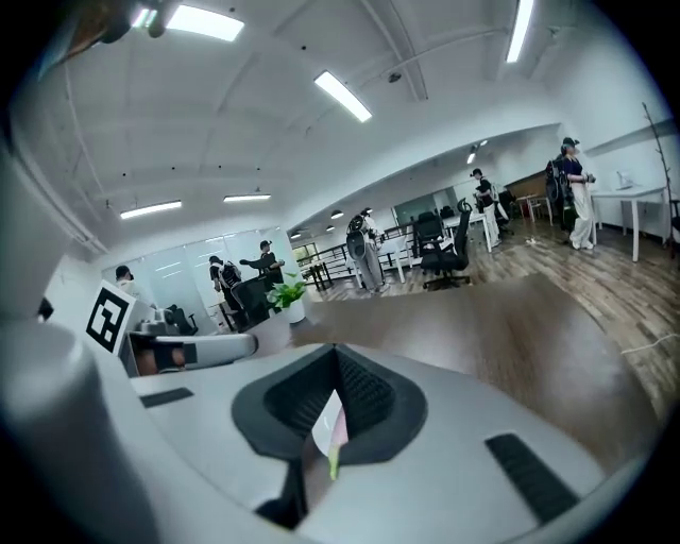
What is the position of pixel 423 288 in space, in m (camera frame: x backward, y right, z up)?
(-2.182, 1.237, -0.286)

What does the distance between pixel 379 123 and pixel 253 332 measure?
13.648 feet

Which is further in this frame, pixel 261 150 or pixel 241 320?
pixel 261 150

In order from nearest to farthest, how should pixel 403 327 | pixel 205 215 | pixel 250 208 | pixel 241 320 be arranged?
pixel 403 327 < pixel 241 320 < pixel 205 215 < pixel 250 208

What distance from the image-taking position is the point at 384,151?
9.874ft

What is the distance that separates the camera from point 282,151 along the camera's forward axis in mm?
3161

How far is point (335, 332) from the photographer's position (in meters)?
0.51

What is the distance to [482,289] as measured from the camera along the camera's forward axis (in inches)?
15.93

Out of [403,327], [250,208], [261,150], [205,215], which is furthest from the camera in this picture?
[250,208]

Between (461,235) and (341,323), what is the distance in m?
1.91

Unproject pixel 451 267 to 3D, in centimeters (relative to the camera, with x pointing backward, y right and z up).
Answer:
(-171.1, 135.4, 2.0)

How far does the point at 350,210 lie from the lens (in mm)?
4975

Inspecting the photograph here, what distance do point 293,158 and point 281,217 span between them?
2.13 m

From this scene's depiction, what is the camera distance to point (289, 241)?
520.7 cm

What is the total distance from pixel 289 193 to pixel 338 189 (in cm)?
170.4

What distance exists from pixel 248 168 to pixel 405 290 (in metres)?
4.47

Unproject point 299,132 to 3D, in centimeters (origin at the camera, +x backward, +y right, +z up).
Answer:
(-271.0, -82.5, 285.2)

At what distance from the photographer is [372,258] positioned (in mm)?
2470

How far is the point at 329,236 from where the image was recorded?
5.18 metres

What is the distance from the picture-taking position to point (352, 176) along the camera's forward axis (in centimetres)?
359.2

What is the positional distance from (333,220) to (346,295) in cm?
299.1

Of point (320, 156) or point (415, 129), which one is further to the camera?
point (320, 156)

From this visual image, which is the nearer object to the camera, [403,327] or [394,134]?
[403,327]
